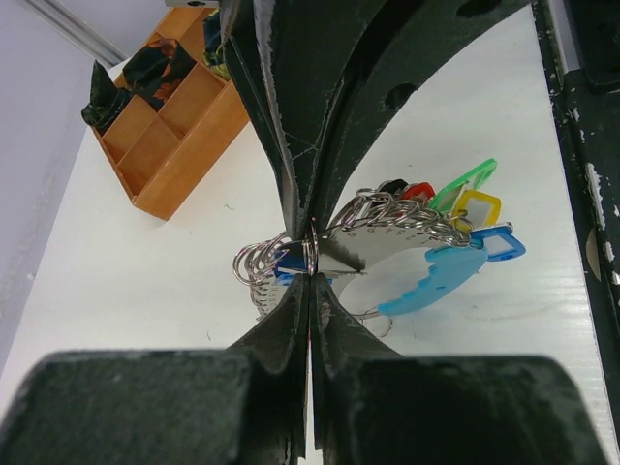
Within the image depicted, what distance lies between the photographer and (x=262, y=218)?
0.381 meters

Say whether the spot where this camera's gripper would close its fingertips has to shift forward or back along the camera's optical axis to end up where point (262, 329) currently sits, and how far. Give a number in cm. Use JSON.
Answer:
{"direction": "back", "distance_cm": 5.9}

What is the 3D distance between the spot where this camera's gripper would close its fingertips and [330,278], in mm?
25

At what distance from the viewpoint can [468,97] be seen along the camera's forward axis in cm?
31.2

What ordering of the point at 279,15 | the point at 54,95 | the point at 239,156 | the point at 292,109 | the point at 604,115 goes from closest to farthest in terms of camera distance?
1. the point at 279,15
2. the point at 292,109
3. the point at 604,115
4. the point at 239,156
5. the point at 54,95

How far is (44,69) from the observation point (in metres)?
0.656

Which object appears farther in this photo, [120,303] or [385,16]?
[120,303]

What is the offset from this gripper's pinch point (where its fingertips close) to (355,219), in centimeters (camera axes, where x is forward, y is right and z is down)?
(0.4, 1.8, -2.4)

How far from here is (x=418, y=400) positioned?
0.031 metres

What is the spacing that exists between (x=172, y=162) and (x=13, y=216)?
0.364m

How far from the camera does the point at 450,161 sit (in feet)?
0.982

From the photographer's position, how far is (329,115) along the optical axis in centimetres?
9.9

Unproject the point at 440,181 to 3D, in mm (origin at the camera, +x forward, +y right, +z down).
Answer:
(298, 98, -40)

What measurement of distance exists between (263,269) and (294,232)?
0.108 feet

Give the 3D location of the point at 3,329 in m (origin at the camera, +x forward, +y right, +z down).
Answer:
(0.551, -0.460, 0.145)

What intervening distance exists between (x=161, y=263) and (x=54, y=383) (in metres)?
0.434

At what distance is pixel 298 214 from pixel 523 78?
256 millimetres

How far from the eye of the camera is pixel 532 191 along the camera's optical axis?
261mm

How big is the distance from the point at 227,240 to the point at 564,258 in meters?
0.296

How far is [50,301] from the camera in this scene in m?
0.530

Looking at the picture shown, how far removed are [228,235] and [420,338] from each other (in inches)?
8.80

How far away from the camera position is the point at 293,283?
0.129 meters

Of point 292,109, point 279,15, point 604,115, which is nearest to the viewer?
point 279,15

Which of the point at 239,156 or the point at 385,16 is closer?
the point at 385,16

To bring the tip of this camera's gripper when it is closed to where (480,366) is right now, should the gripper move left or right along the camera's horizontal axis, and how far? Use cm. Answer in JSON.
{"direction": "right", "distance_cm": 1.7}

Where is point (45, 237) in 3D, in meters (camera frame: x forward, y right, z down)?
(0.605, -0.438, 0.010)
